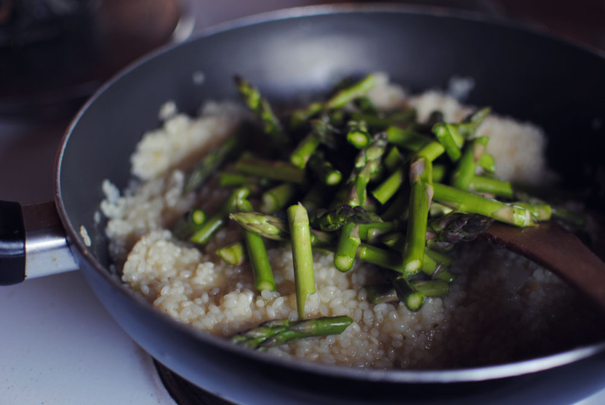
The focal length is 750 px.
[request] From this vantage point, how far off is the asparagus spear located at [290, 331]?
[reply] Around 32.0cm.
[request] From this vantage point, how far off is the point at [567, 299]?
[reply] Around 34.7cm.
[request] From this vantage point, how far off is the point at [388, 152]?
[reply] Around 38.7cm.
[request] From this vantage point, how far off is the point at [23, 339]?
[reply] Around 35.3cm.
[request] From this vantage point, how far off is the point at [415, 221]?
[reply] Around 33.7cm.
